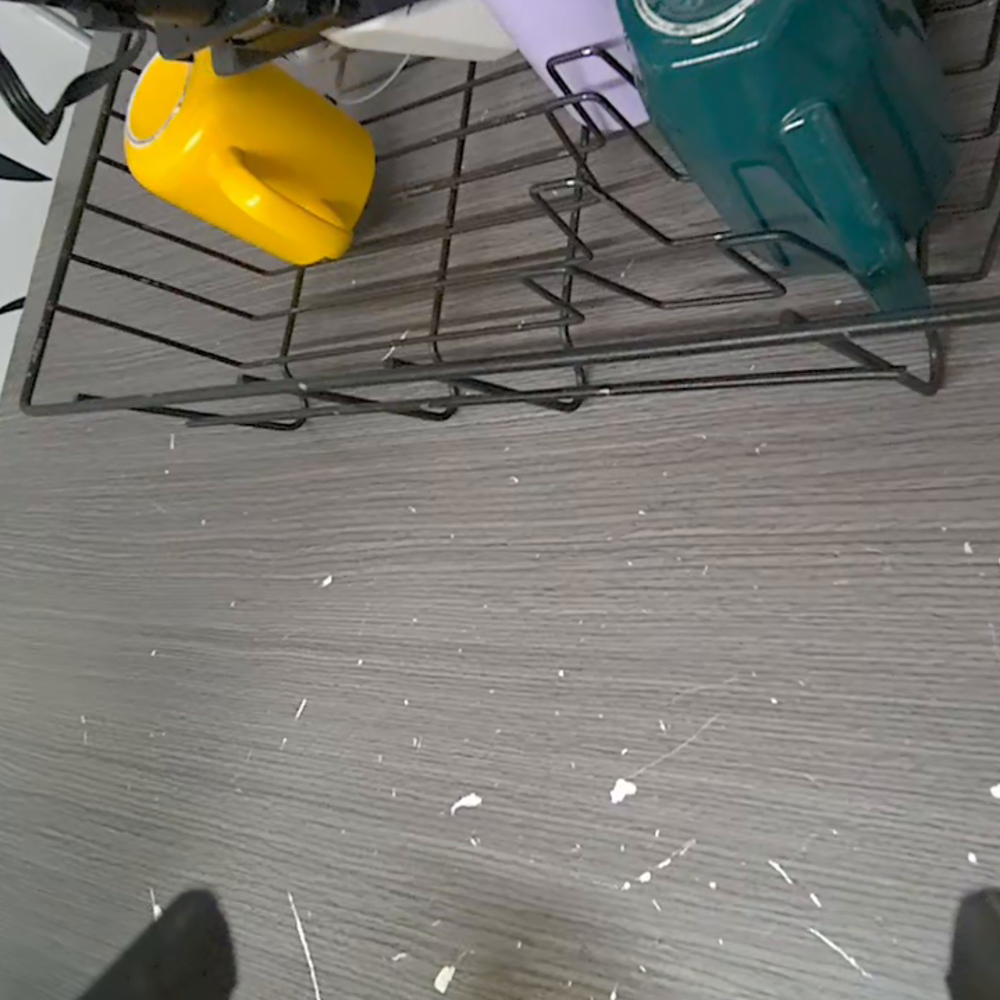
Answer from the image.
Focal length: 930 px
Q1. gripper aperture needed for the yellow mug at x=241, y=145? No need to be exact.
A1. 0.07m

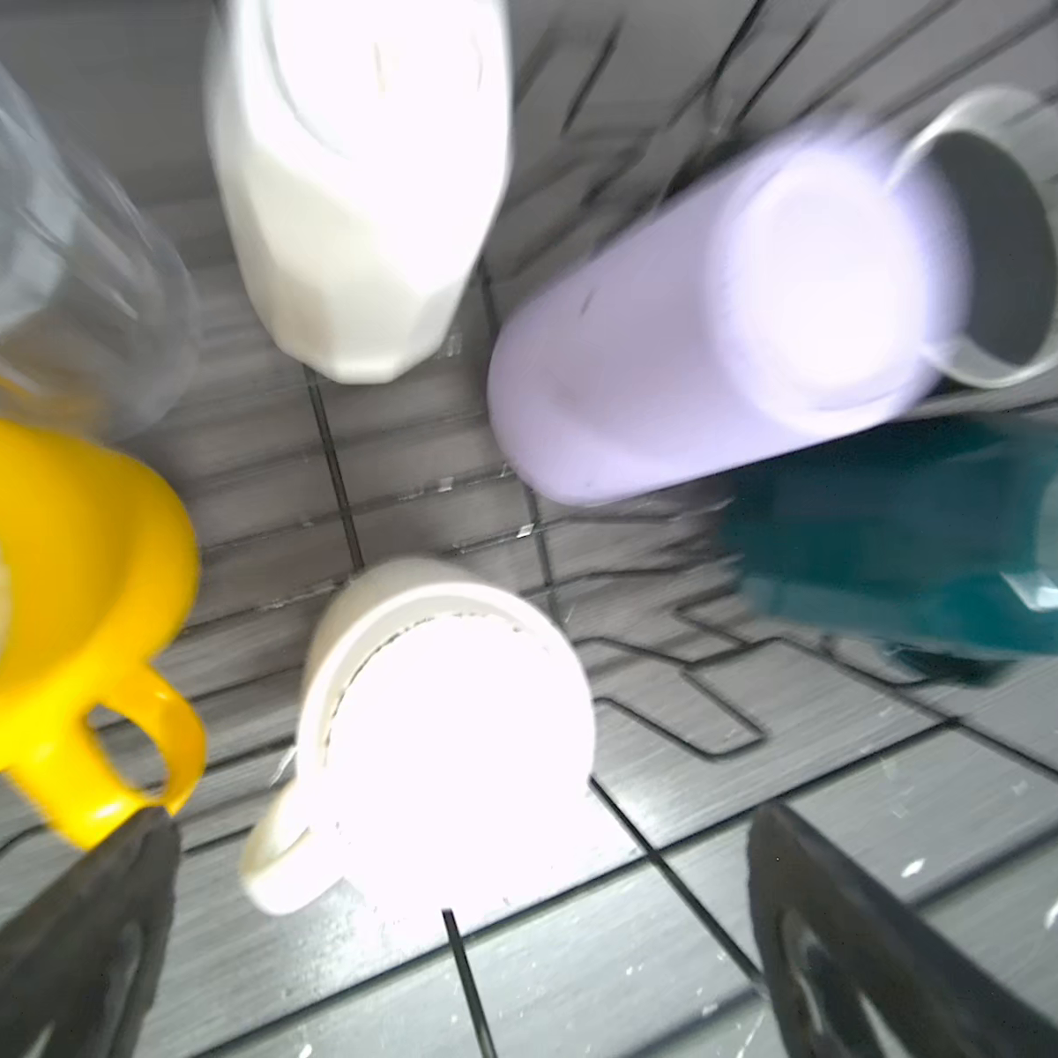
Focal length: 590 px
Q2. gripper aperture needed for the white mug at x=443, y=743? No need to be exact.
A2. 0.08m

